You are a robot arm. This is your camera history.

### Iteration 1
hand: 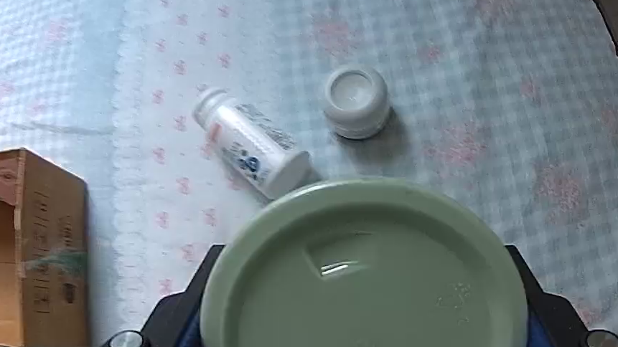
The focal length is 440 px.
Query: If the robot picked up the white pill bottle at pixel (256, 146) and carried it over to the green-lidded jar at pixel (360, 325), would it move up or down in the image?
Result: down

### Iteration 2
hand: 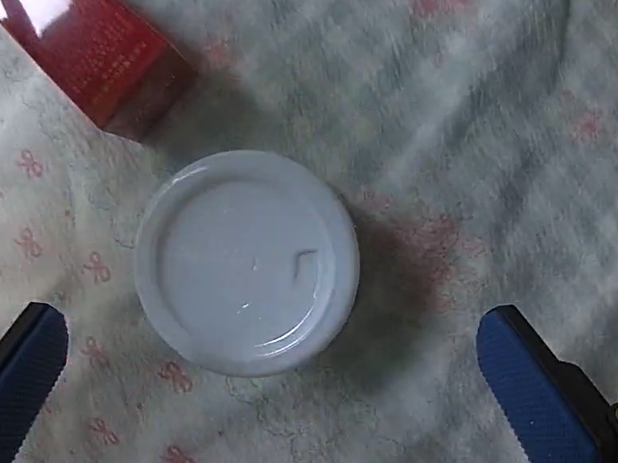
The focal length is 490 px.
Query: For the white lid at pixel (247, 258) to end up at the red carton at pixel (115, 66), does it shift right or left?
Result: left
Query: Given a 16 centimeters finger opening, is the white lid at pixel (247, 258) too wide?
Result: no
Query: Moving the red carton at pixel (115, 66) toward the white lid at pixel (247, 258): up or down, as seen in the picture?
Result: down
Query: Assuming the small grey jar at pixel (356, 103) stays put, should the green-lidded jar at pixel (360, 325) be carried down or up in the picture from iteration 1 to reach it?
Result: up
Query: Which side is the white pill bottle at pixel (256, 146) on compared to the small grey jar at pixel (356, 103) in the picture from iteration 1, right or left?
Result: left
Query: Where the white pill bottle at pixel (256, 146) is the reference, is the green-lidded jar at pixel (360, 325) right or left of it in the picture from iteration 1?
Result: right
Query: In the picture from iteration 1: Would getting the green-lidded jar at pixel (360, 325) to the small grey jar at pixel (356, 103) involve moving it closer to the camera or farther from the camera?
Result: farther
